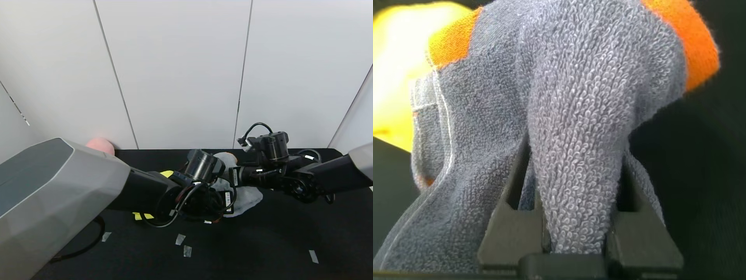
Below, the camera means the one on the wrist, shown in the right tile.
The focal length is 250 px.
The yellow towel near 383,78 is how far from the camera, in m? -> Around 0.234 m.
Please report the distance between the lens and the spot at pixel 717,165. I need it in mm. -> Around 177 mm.
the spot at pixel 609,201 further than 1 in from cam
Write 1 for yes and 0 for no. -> 1
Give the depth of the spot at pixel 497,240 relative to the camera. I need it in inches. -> Around 2.8 in.
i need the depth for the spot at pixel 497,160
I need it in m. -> Around 0.111 m.
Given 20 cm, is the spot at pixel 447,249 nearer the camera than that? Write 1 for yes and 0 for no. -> 1
